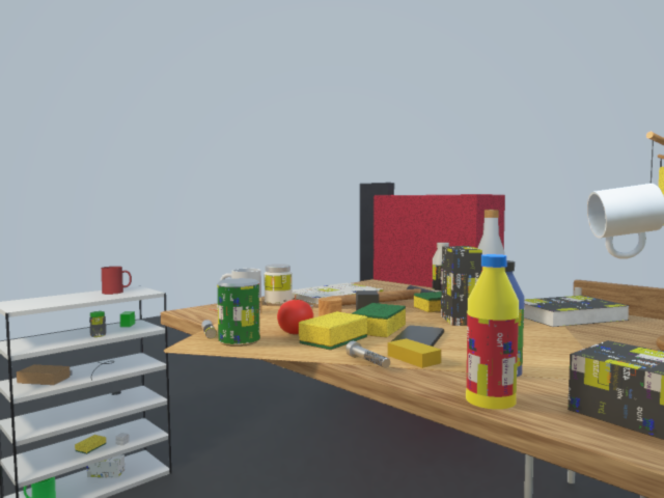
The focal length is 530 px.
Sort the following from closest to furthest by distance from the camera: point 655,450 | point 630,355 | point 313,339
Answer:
point 655,450
point 630,355
point 313,339

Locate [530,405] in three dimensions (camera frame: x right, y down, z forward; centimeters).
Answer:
(24.4, 19.2, 65.4)

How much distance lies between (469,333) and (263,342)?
1.363ft

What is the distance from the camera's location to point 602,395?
23.79 inches

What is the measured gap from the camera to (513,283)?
0.75m

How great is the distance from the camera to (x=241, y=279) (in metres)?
0.96

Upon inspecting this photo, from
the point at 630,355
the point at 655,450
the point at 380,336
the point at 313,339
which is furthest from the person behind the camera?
the point at 380,336

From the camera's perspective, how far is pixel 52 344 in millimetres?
2000

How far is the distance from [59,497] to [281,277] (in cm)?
153.6

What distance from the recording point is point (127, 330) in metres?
2.22

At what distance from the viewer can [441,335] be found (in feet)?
3.23

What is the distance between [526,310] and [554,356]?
0.29 meters

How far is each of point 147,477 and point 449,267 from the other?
1.79 m

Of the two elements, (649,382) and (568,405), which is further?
(568,405)

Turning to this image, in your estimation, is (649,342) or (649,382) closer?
(649,382)

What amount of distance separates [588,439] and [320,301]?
66.3cm

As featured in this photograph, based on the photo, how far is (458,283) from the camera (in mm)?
1063

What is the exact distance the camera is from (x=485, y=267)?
652 millimetres

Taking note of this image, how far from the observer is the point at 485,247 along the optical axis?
1168 mm

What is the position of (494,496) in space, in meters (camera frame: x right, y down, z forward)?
(0.645, 0.983, 2.114)

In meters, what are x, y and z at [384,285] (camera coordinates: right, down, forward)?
(0.156, 0.110, 1.589)

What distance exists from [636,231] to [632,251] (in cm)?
3.3
